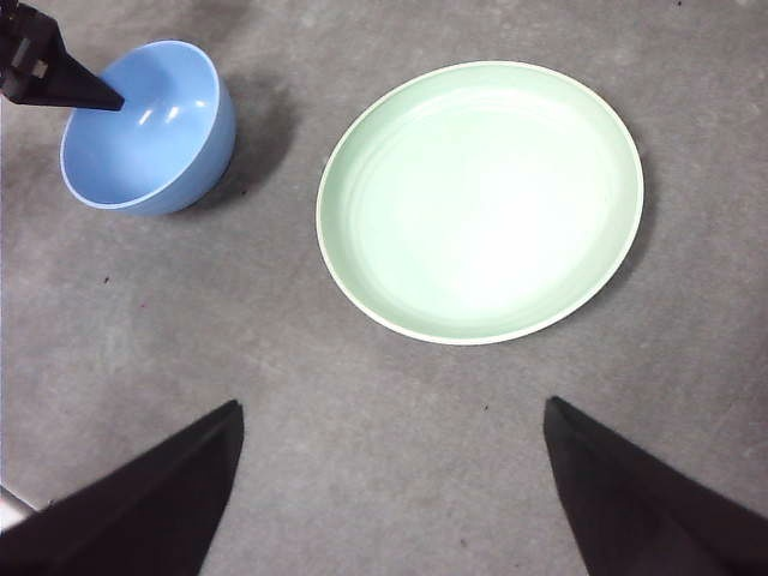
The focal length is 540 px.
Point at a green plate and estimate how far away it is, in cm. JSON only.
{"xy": [481, 199], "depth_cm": 35.4}
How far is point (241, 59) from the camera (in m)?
0.466
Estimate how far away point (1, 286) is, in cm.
43.1
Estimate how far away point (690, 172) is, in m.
0.334
